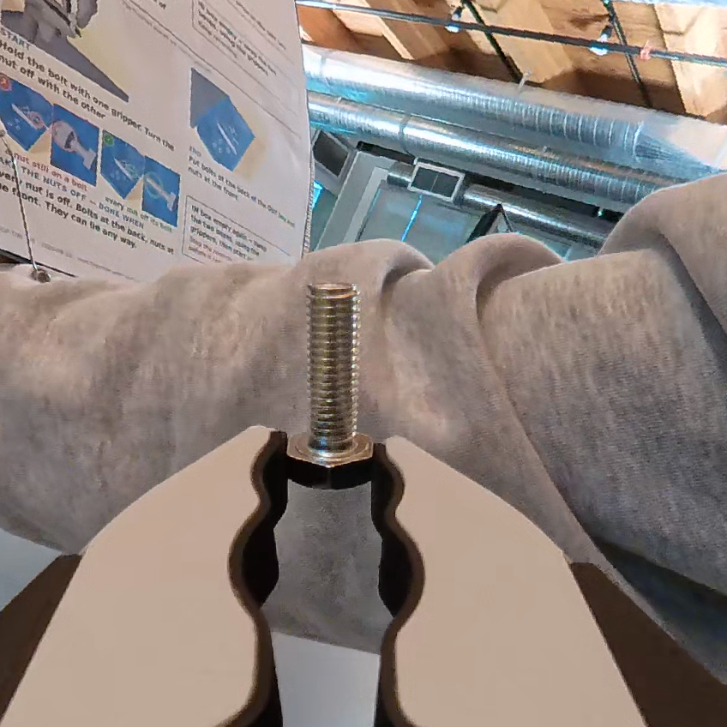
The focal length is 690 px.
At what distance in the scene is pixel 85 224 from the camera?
41.7 cm

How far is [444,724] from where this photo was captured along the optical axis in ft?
0.216

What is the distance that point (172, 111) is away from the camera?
489 millimetres

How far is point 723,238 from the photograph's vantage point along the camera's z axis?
0.210 metres

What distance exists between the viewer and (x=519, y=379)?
0.223m

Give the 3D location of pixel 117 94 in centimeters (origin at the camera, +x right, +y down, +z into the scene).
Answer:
(-15.0, -15.6, 45.1)

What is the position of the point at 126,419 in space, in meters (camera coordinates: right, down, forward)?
(-0.094, 0.025, 0.270)

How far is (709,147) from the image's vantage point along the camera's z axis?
494.6 centimetres

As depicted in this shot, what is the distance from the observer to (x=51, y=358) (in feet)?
0.918

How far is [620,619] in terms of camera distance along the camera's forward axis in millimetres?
80

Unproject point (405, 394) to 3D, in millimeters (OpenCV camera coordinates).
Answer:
(14, 13, 238)

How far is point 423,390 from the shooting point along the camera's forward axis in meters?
0.236
